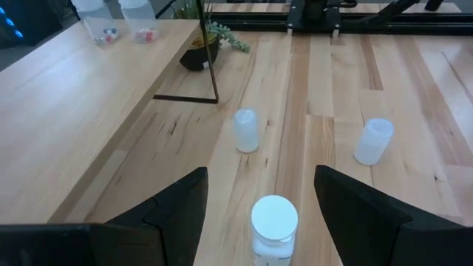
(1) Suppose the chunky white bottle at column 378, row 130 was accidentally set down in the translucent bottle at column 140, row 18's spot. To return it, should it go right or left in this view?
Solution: right
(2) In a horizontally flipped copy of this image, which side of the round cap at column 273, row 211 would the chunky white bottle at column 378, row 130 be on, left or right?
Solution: left
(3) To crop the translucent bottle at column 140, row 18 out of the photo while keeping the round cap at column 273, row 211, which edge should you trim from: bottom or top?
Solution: top
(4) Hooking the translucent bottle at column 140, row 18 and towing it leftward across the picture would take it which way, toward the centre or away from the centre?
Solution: away from the centre
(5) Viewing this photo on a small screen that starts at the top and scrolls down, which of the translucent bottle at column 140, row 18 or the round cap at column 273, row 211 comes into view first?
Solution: the translucent bottle
